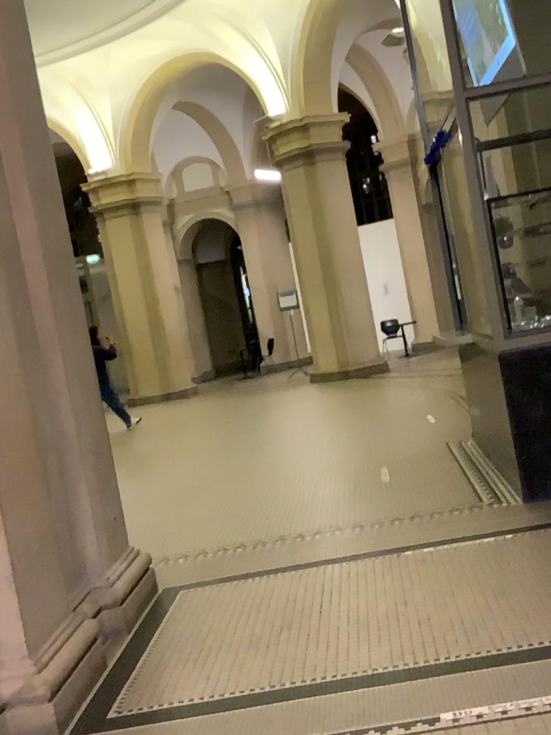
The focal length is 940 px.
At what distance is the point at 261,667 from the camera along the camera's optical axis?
387 cm

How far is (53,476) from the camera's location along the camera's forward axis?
4.43 m

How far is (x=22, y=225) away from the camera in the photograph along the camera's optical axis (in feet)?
15.0

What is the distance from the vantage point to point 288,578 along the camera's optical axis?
499 cm

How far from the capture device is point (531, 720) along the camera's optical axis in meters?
2.99

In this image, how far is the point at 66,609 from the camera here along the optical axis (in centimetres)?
425

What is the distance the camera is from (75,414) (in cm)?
481

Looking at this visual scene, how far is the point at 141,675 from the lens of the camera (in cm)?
403

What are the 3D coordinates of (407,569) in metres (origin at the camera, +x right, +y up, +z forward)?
(0.67, -1.02, 4.77)

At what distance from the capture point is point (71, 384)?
482cm

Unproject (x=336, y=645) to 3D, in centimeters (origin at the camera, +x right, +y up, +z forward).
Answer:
(26, -115, 395)

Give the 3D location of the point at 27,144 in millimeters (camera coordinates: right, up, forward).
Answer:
(-1267, 1137, 4844)
